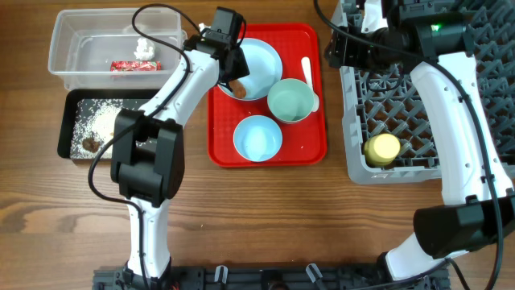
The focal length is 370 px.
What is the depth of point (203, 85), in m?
0.612
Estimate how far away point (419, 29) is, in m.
0.450
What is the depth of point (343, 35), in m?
0.620
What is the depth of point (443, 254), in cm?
48.3
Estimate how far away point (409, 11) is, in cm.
50.2
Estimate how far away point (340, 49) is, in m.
0.633
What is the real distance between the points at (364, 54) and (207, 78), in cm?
26.3
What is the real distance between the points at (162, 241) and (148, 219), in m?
0.093
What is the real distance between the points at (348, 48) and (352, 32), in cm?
2.7
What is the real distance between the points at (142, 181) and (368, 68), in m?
0.413
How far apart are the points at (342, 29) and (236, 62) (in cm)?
27.8
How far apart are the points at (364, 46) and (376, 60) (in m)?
0.031
